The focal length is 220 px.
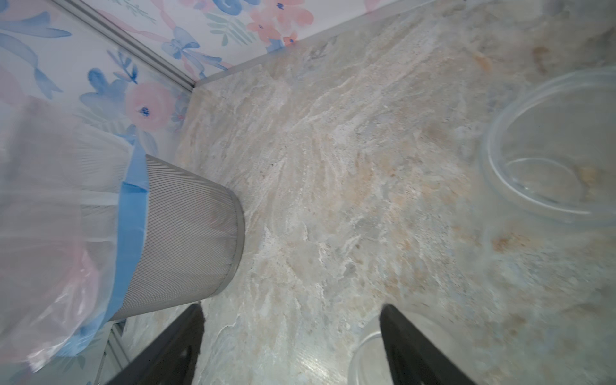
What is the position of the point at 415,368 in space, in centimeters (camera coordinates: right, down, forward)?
(3.9, 5.3, 6.9)

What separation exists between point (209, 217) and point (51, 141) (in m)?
0.19

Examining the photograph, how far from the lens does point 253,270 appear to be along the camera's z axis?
367 millimetres

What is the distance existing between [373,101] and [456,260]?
0.695ft

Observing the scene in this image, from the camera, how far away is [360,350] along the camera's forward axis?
246 mm

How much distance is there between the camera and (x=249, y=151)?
1.466 feet

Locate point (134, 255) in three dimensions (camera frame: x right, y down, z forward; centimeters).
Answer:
(-17.8, 6.5, 24.0)

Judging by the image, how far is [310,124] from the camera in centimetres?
36.8

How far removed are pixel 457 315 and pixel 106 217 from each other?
1.182 ft

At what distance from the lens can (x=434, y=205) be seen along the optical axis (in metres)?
0.24

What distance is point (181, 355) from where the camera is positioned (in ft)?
0.26

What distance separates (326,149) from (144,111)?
0.60 m

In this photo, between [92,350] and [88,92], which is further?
[92,350]

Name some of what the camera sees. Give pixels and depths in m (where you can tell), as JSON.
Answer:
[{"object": "grey mesh bin", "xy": [187, 234]}, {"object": "smaller jar", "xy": [366, 354], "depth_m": 0.241}, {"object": "wide jar", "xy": [550, 149], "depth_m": 0.194}]

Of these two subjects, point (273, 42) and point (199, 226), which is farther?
point (273, 42)

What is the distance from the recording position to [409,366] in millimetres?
73

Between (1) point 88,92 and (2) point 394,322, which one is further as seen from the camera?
(1) point 88,92

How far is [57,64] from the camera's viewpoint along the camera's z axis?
1.640ft
